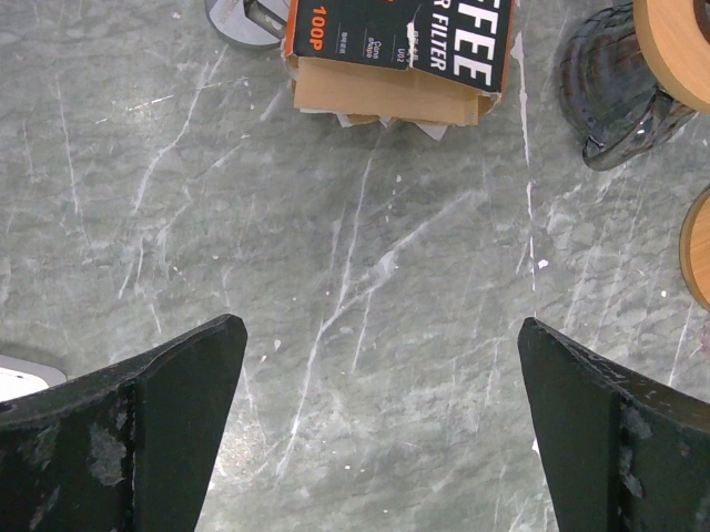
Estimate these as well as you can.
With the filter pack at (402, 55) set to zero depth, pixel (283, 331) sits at five centimetres.
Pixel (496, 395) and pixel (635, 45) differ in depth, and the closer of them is pixel (635, 45).
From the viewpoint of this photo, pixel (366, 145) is thirty-four centimetres away.
